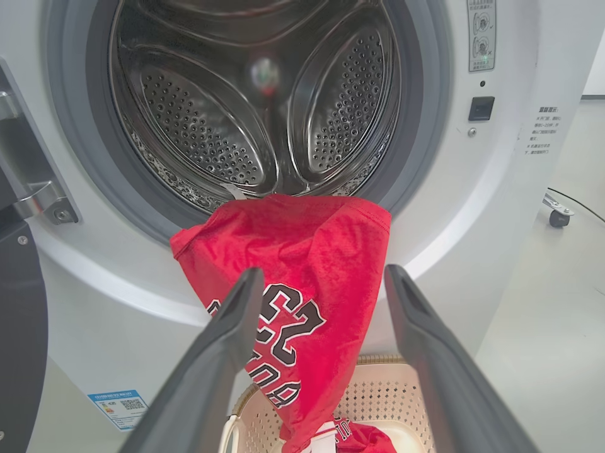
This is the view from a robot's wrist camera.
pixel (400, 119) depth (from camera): 12 in
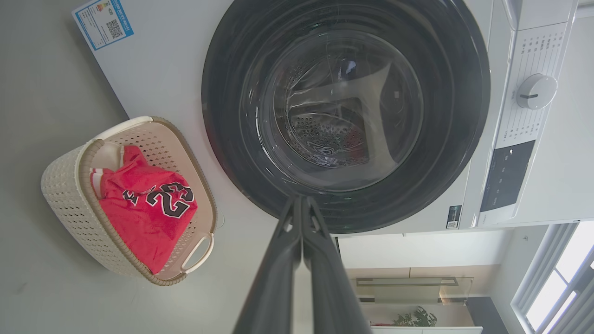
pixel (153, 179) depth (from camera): 12 in
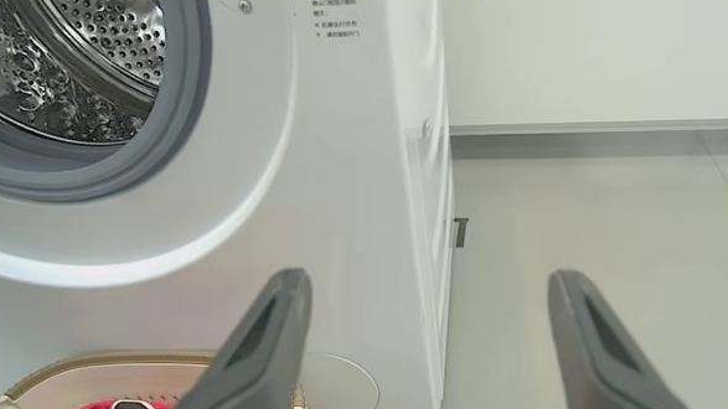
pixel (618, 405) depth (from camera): 3 in
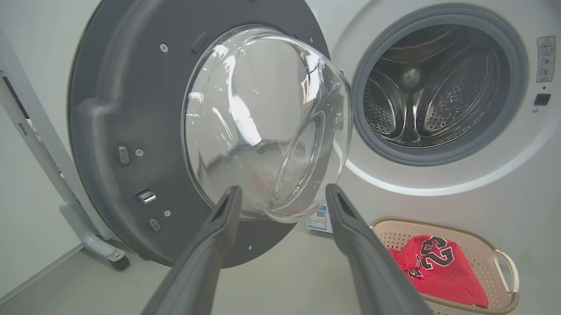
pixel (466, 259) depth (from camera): 19 in
